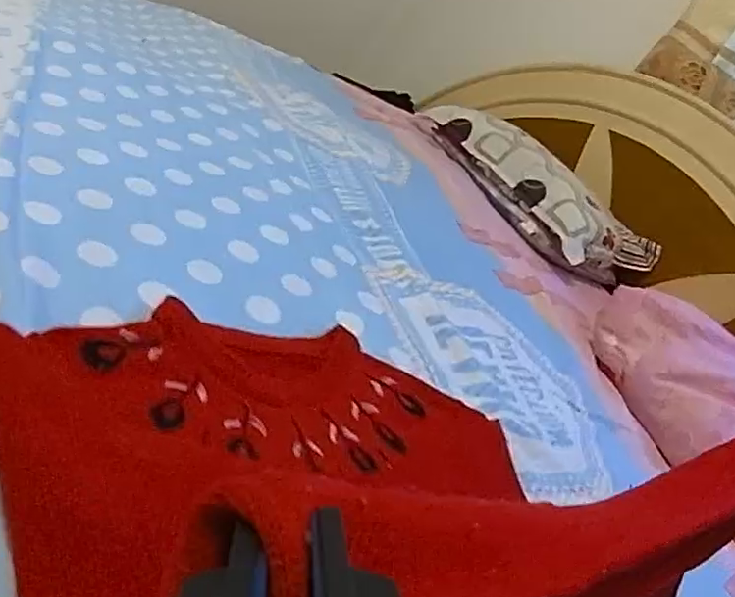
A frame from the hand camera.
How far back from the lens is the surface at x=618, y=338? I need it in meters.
Somewhere near 0.874 m.
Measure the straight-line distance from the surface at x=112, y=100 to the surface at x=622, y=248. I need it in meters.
Just about 1.076 m.
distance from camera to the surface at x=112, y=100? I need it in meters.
0.603 m from the camera.
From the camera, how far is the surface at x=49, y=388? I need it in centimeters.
That's 25.4 cm.
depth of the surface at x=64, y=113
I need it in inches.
20.7 in or so.
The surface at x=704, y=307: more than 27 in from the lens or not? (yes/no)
Yes.
